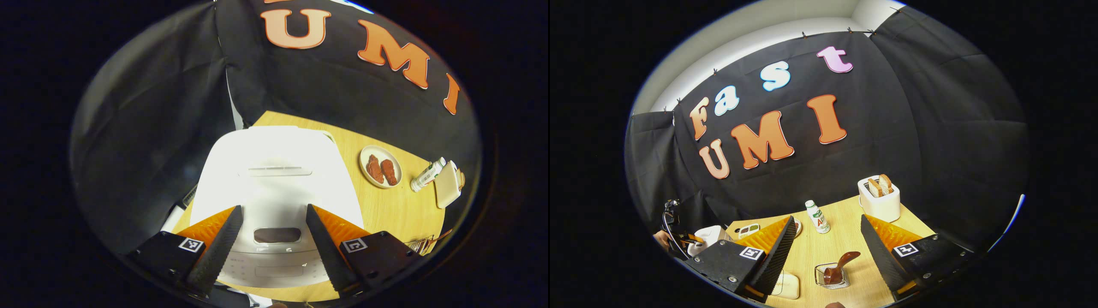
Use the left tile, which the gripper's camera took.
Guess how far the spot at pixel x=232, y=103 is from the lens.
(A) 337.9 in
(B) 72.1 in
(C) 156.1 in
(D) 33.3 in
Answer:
(D) 33.3 in
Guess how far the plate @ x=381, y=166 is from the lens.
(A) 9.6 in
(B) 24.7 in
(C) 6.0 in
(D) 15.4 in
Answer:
(D) 15.4 in
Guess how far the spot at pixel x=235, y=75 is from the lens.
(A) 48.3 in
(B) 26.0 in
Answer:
(B) 26.0 in
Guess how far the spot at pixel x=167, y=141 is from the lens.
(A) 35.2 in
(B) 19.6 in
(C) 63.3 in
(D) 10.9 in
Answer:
(B) 19.6 in
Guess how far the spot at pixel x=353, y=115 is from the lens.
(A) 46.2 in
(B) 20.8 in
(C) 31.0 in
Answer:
(B) 20.8 in
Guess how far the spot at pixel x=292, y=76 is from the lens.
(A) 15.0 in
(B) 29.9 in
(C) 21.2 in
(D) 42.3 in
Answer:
(C) 21.2 in
